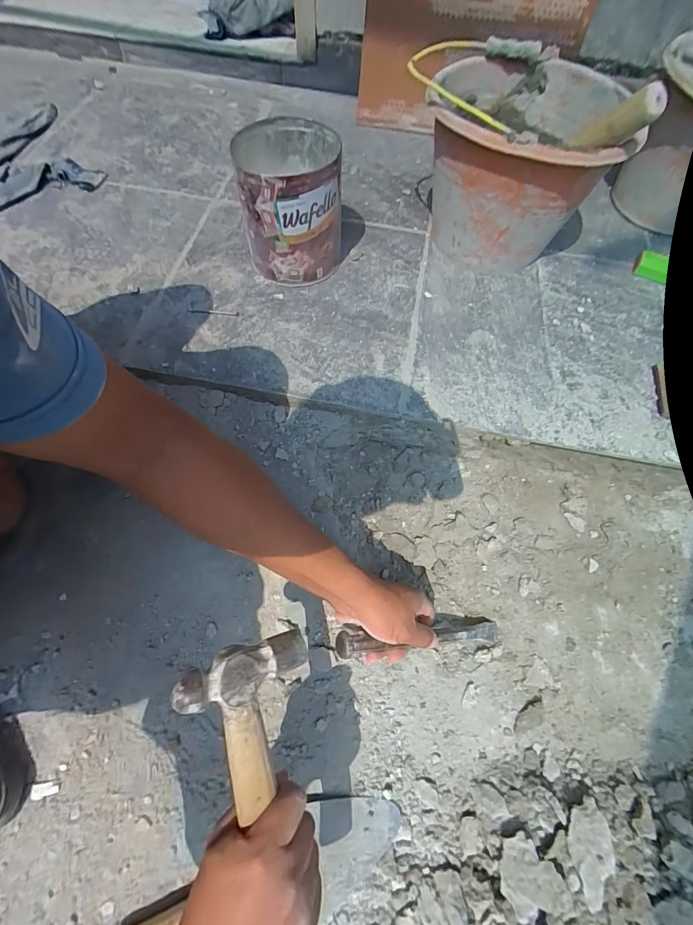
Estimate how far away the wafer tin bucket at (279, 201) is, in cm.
56.2
